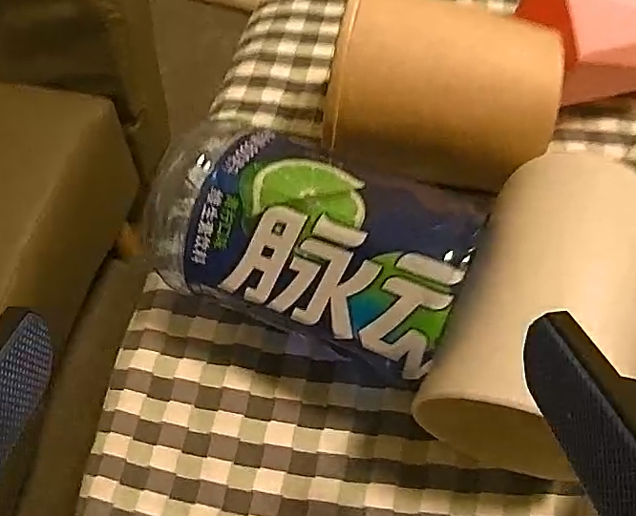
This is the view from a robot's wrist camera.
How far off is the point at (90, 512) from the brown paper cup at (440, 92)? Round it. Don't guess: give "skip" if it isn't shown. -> 21 centimetres
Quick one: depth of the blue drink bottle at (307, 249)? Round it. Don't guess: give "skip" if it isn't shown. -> 18 centimetres
